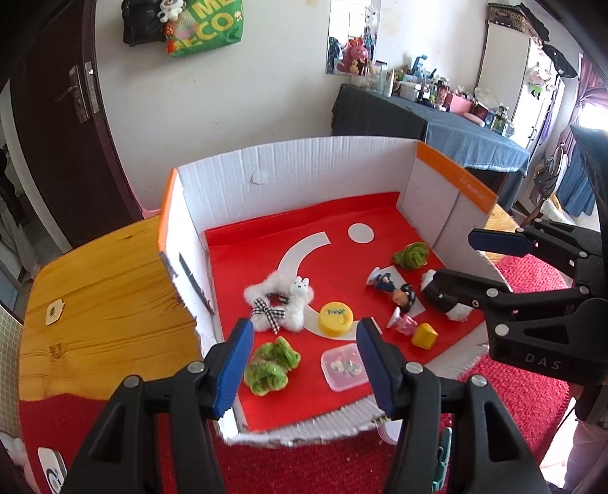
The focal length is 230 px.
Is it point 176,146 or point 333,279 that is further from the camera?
point 176,146

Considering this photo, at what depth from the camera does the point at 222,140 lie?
3.537ft

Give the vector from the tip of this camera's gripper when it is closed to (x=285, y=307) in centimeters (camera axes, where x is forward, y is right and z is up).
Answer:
(6.7, -1.6, -0.3)

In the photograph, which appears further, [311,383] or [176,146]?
[176,146]

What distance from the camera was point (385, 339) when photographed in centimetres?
19.2

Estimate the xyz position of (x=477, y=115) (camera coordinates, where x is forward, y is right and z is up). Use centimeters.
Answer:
(93.5, 109.5, 94.1)

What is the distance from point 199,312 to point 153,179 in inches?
51.31

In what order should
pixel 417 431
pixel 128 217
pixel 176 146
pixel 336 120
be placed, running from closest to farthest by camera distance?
1. pixel 417 431
2. pixel 128 217
3. pixel 176 146
4. pixel 336 120

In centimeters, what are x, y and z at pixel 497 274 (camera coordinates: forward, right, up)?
(17.9, 20.0, -1.0)

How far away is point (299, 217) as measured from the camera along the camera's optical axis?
0.27 m

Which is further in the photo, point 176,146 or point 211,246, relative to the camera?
point 176,146

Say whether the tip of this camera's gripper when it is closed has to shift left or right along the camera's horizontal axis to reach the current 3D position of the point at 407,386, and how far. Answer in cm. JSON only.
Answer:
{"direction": "right", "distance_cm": 3.7}

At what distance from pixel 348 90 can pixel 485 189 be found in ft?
3.74

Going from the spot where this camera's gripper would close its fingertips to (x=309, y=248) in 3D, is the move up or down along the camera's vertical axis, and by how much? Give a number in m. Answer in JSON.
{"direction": "up", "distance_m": 0.052}

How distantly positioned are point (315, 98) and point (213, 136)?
0.59m

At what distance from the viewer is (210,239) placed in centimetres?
24.1

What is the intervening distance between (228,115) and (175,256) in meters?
1.18

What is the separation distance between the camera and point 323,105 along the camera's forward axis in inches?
43.02

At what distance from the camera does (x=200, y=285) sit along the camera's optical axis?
0.581ft

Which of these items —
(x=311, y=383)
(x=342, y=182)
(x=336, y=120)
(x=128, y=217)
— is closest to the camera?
(x=311, y=383)

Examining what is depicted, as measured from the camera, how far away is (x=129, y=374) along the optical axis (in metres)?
0.16

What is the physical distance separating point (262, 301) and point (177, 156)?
1.24m

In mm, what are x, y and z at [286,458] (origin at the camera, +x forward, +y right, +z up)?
(131, -14, -147)

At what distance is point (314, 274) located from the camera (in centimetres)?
23.9

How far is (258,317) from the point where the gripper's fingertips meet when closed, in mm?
73

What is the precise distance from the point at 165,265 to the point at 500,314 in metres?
0.18

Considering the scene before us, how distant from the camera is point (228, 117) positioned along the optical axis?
0.99 metres
